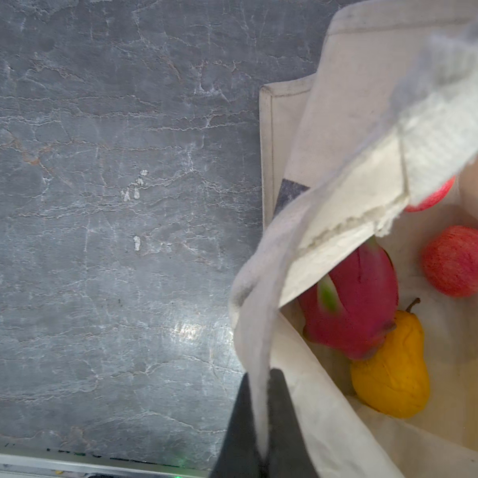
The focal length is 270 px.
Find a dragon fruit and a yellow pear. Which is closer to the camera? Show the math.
Dragon fruit: at (355, 305), depth ≈ 20.8 cm
Yellow pear: at (390, 373), depth ≈ 24.0 cm
Comparison: 20.8 < 24.0
Closer: dragon fruit
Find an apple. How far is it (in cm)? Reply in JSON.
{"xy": [462, 261], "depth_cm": 23.2}
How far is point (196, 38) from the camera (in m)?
0.27
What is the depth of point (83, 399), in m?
0.29
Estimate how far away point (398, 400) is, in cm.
23.7
